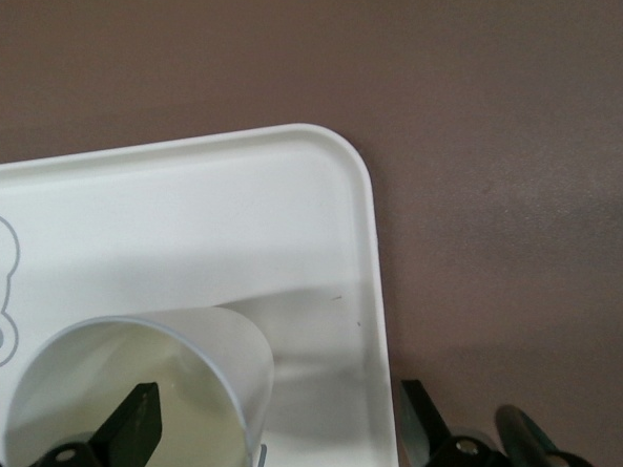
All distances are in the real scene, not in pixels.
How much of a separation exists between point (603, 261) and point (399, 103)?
11.6cm

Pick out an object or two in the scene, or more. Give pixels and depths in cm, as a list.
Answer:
- white cup (193,417): 18.8 cm

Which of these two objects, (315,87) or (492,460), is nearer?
(492,460)

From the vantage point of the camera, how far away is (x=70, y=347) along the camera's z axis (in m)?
0.130

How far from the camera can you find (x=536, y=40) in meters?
0.186

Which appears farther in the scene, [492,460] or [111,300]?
[111,300]

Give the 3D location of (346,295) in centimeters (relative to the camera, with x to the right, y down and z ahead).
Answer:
(1.6, 2.9, 19.0)

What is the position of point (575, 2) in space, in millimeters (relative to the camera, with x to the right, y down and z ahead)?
(119, -104, 185)

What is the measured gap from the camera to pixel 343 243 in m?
0.191

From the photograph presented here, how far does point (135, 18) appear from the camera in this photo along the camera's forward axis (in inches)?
8.14

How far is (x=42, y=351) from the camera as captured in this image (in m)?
0.118

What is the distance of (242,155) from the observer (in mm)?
196

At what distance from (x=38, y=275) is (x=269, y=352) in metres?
0.128

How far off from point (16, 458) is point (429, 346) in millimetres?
160

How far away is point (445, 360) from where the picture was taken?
0.614 feet

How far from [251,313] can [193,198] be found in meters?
0.063

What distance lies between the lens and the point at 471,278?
187 mm

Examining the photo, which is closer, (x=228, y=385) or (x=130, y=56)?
(x=228, y=385)
